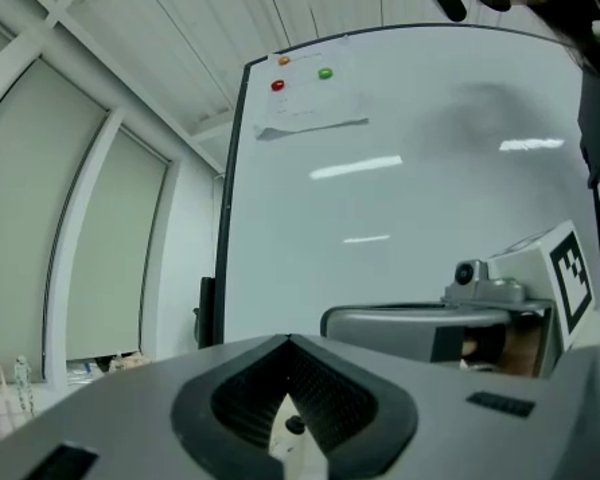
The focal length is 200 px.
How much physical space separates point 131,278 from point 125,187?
752 mm

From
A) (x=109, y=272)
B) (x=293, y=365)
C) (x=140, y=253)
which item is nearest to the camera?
(x=293, y=365)

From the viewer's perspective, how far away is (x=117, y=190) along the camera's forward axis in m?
1.236

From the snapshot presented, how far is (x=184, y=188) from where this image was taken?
178.0 centimetres

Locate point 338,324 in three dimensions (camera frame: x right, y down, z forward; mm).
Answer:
(22, 48, 109)

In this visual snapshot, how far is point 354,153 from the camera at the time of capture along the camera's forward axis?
27.2cm

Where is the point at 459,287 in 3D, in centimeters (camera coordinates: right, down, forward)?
(12.8, 3.7, 13.9)

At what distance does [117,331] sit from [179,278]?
67.0cm

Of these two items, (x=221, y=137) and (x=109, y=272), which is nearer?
(x=109, y=272)

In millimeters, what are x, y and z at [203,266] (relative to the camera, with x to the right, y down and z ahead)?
(-985, 278, 1942)

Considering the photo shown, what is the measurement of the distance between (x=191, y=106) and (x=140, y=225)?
1132 mm

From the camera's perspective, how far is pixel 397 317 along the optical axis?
0.100 metres

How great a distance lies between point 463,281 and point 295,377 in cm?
14.6

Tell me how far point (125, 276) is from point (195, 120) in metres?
1.514

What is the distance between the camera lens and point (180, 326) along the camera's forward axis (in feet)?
5.039

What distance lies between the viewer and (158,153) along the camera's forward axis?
1631 mm

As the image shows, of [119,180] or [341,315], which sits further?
[119,180]

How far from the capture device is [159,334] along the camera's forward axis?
51.45 inches

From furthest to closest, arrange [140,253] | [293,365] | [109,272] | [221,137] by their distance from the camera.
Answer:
[221,137]
[140,253]
[109,272]
[293,365]

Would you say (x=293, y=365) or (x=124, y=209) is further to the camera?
(x=124, y=209)

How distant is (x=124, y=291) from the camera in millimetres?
1231

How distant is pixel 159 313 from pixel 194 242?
0.760 meters

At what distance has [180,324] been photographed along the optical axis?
1.538m
